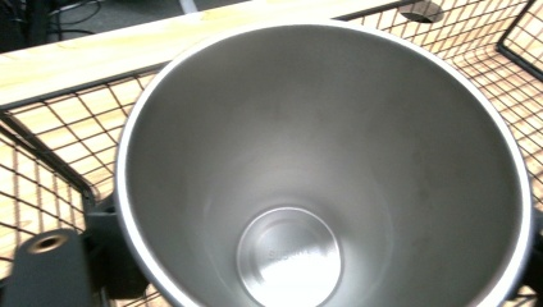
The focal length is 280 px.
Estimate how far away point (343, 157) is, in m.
0.109
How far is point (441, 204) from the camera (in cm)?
7.5
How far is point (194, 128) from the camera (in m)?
0.083
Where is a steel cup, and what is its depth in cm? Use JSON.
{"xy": [320, 159], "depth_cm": 11.6}
